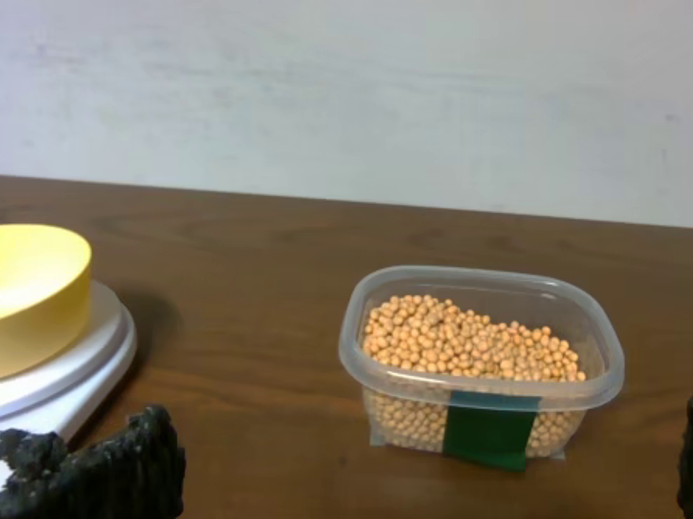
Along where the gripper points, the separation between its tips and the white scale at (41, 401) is 15 cm.
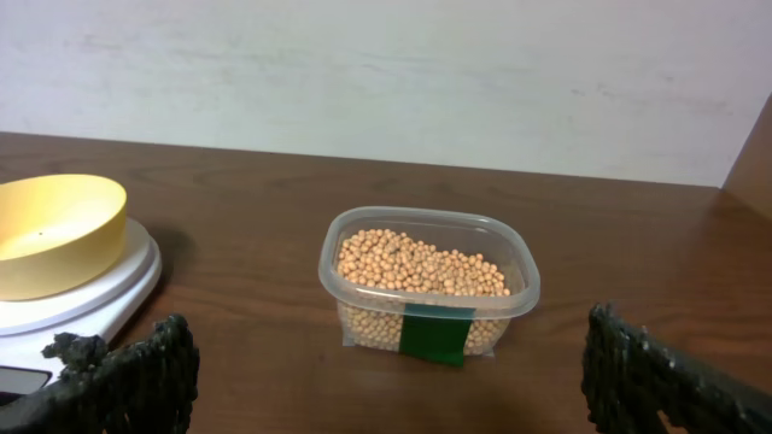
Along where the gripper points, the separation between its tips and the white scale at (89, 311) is 15 cm.
